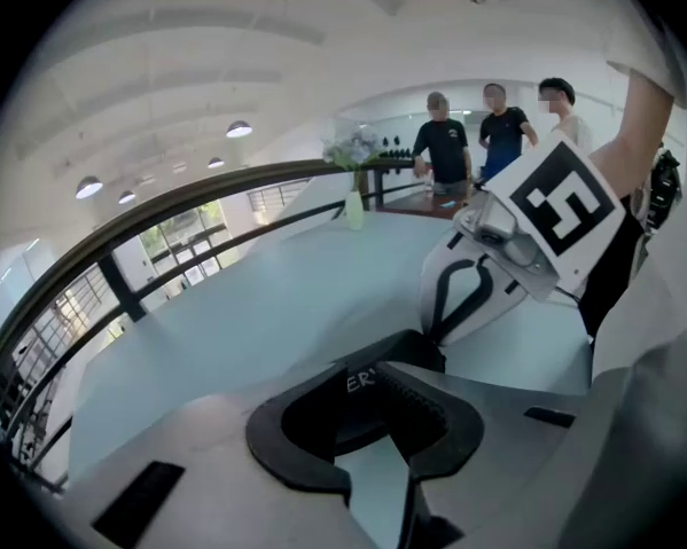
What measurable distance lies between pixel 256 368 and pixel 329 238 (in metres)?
0.416

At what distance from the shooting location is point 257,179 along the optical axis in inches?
20.98

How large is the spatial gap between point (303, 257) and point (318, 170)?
48.6cm

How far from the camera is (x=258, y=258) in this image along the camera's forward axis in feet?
1.596

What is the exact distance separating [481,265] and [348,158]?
16.84 inches

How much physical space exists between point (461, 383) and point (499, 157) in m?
1.987

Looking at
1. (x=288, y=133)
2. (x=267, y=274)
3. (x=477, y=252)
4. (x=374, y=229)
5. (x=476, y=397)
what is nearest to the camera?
(x=476, y=397)

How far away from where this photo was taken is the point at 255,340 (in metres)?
0.231

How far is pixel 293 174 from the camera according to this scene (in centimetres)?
62.4

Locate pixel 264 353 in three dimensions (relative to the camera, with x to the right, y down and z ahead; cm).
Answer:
(-10.6, 10.4, 21.0)

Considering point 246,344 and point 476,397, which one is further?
point 246,344

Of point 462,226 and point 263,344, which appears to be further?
point 263,344

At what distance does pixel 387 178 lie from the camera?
4.061 m

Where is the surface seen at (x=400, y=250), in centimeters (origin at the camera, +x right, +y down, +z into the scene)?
(13.8, -5.9, 40.3)

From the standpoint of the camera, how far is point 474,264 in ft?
0.401

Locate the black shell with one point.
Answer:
[356, 389]

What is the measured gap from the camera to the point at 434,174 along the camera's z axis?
4.470ft

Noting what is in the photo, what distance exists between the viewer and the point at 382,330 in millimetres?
217
